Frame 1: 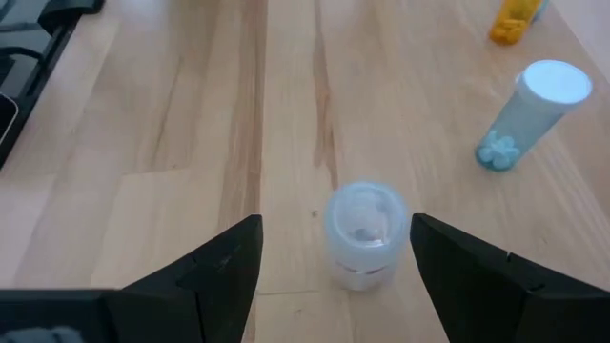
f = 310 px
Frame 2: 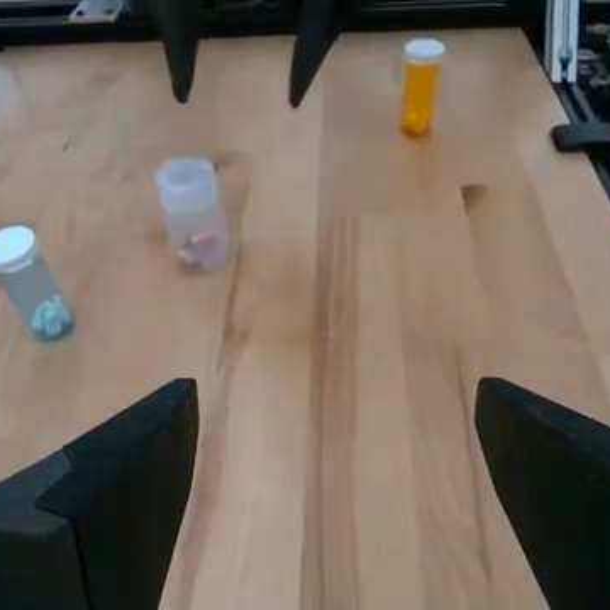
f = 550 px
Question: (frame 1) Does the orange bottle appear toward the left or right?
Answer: right

